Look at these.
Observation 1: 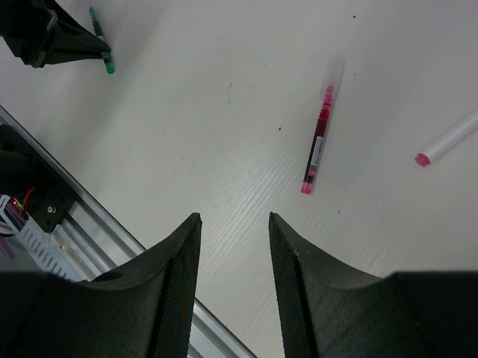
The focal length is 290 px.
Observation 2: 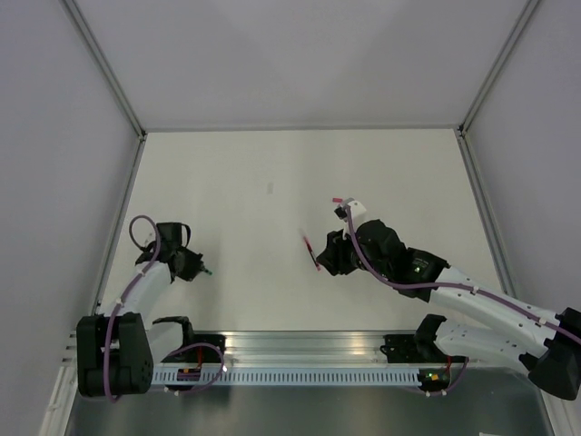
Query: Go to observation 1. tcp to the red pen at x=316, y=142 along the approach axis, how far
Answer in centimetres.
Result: Roughly 13.6 centimeters
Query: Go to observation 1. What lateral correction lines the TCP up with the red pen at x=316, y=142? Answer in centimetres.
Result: Right 8.1 centimeters
